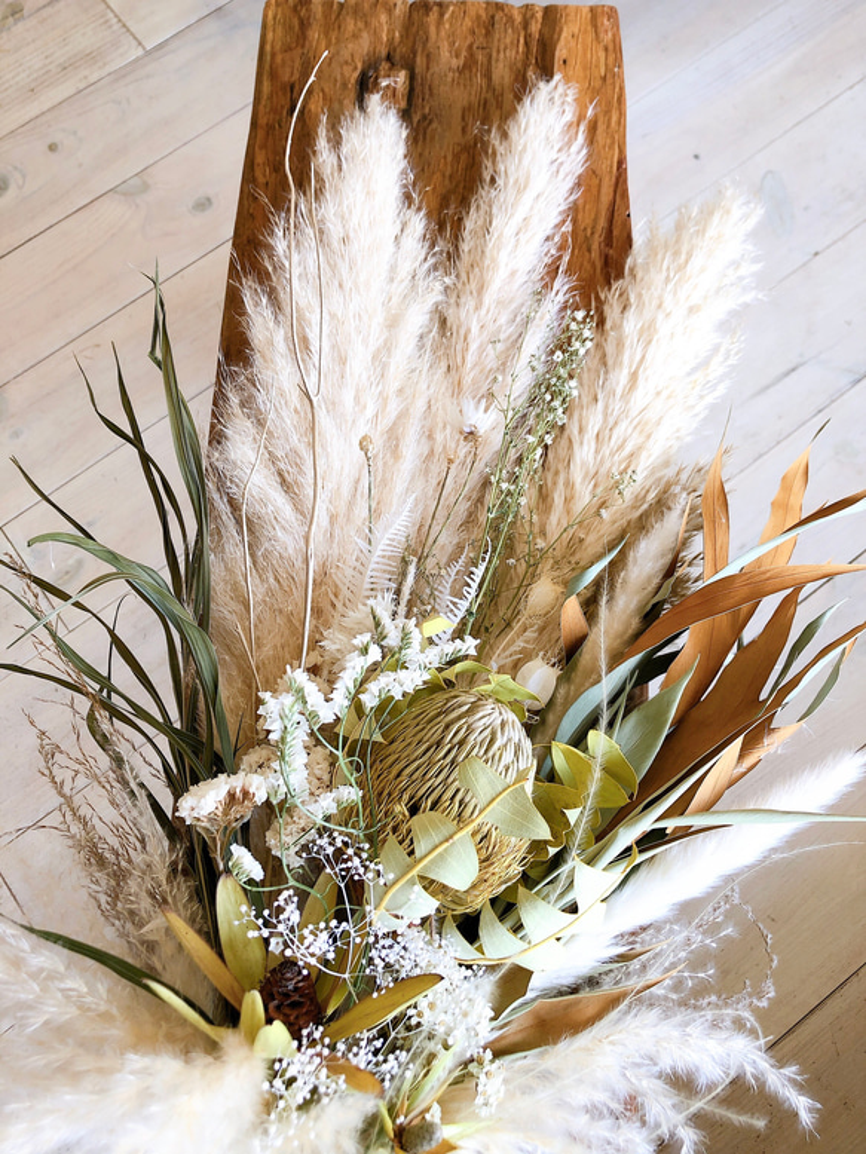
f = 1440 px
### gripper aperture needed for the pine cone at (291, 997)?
2.4 cm

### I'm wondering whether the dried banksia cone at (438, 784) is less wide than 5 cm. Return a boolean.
false

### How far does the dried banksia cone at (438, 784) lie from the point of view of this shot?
65.1 cm

